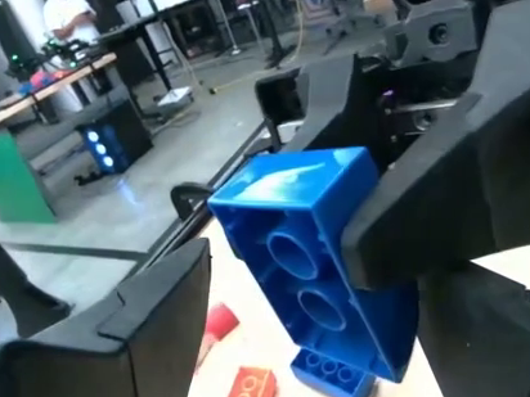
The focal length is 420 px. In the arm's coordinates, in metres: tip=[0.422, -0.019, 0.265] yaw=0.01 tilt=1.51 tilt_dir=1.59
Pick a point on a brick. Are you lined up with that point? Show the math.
Brick: at (301, 260)
Going straight down, the gripper lands at: (303, 259)
Gap right in the picture: about 0.001 m
Gap up in the picture: about -0.016 m
Picture right, in the arm's axes = (cos(yaw), sin(yaw)) = (cos(0.01), sin(0.01)) = (1.000, 0.010)
Picture up, in the arm's axes = (-sin(yaw), cos(yaw)) = (-0.010, 1.000)
Move = gap right * picture right + gap up * picture up = 0.001 * (1.000, 0.010) + (-0.016) * (-0.010, 1.000) = (0.001, -0.016) m
Goal = tip + move = (0.422, -0.019) + (0.001, -0.016) = (0.423, -0.035) m
Distance to move = sqrt(0.001^2 + (-0.016)^2) = 0.016 m
Lined up (within 0.02 m)? 0.016 < 0.02, so yes
